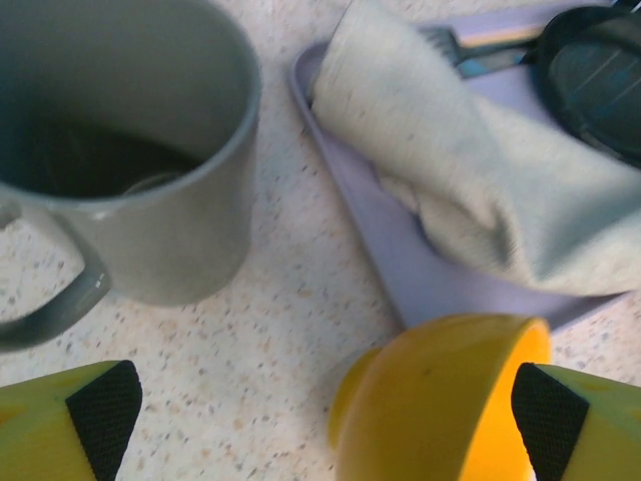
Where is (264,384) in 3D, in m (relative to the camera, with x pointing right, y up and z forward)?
(-0.026, -0.068, 0.184)

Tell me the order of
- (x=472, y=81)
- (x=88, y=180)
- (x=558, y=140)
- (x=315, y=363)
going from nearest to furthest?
1. (x=88, y=180)
2. (x=315, y=363)
3. (x=558, y=140)
4. (x=472, y=81)

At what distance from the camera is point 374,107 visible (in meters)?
0.208

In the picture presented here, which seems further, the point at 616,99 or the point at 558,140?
the point at 616,99

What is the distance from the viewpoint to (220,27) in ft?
0.379

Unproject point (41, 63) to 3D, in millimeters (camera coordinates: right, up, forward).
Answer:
(-86, 54, 119)

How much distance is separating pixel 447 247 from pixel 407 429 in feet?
0.402

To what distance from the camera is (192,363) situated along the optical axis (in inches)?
7.17

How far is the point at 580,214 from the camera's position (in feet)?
0.722

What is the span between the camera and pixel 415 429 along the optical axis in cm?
10.6

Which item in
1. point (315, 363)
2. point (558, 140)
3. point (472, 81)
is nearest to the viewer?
point (315, 363)

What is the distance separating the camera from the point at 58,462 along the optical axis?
0.066 metres

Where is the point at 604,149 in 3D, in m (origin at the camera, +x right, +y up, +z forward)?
(0.191, 0.061, 0.259)

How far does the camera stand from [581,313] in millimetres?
217

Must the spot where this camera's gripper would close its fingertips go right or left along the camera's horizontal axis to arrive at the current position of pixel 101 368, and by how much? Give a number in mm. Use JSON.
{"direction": "left", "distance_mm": 48}

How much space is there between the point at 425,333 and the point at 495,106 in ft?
0.610

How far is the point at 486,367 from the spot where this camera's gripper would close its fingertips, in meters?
0.045

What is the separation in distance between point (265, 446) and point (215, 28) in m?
0.167

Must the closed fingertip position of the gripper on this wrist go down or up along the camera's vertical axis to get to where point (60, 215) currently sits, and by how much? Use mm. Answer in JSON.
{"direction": "up", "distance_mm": 40}

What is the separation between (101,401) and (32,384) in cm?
1.3

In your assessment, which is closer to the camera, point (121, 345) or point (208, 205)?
point (208, 205)

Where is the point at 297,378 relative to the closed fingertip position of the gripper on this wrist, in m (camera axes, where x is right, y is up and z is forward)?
(-0.012, -0.032, 0.094)

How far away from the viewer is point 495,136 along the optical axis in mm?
238

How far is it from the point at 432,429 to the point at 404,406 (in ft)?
0.038

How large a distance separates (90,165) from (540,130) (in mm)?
257

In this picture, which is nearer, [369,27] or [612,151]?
[369,27]

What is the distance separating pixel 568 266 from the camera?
193mm
